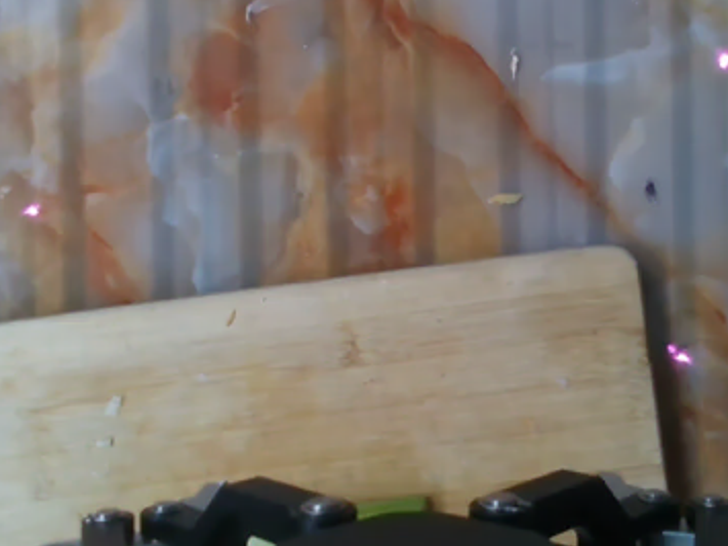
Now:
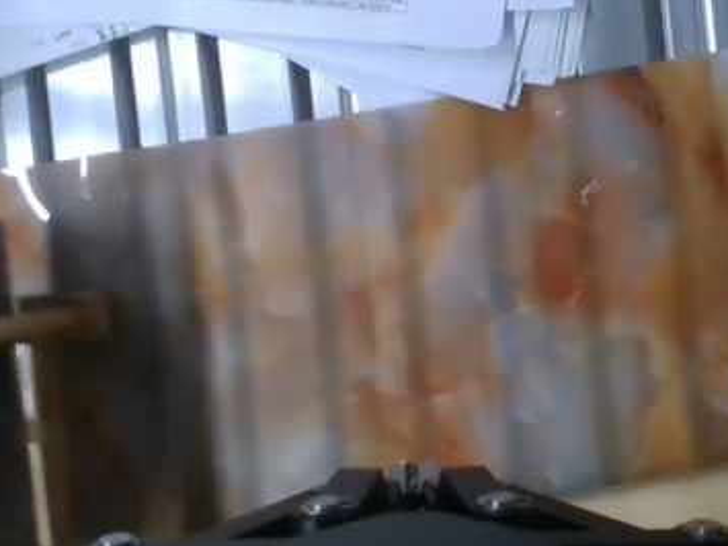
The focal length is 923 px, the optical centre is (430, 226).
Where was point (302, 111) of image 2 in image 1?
out of view
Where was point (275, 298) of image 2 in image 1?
out of view
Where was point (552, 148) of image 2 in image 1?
out of view
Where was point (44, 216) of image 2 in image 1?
out of view
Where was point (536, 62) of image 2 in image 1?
out of view
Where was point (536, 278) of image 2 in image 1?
[196, 88]
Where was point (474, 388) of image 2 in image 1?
[127, 190]
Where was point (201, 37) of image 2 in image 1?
out of view
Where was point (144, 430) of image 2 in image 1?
out of view
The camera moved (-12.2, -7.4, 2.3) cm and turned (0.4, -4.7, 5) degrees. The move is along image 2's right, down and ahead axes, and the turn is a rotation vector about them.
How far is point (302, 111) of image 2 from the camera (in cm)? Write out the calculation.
Match in image 1: out of view, so can't triangulate
Depth ≈ 41.1 cm
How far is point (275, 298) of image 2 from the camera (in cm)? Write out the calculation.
Match in image 1: out of view, so can't triangulate
Depth ≈ 41.0 cm
